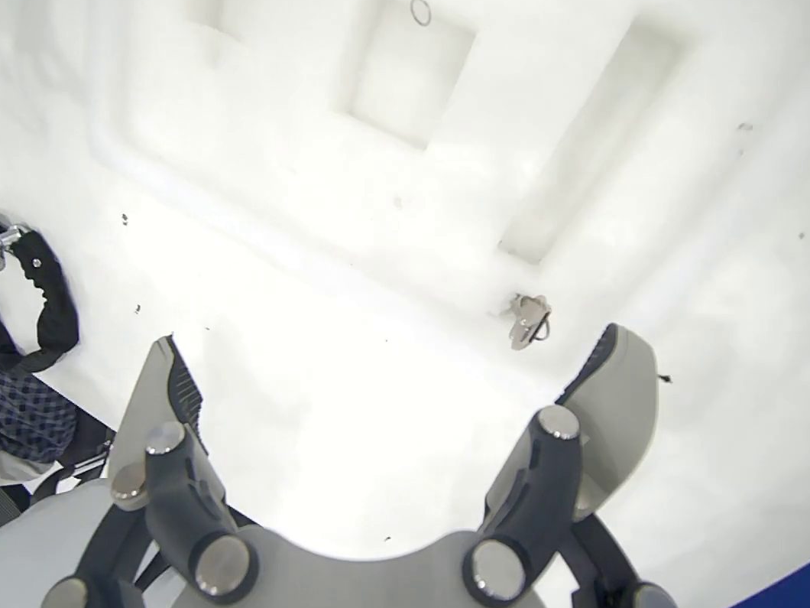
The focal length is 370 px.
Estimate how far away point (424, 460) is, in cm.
26.8
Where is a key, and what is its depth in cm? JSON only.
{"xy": [527, 313], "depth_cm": 15.7}
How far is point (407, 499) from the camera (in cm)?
29.4
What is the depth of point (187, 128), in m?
0.186
